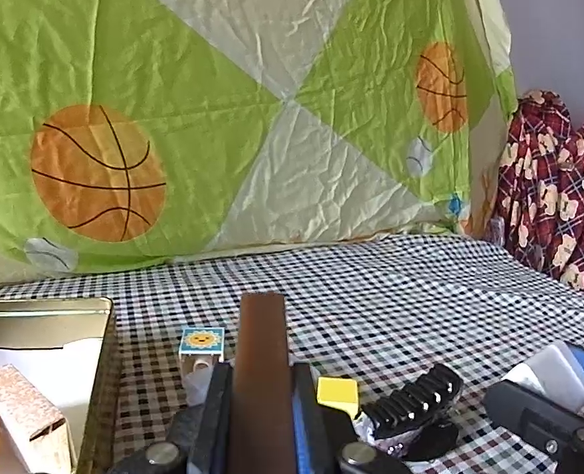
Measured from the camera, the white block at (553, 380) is 0.146 m away.
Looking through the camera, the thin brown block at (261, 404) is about 0.101 m away.
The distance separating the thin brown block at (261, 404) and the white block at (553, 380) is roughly 0.134 m.
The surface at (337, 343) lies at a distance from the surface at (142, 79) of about 0.344 m.
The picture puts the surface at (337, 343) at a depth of 0.348 m.
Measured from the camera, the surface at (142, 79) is 0.411 m away.
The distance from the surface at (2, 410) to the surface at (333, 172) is 0.494 m.
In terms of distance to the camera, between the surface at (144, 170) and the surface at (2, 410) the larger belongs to the surface at (144, 170).
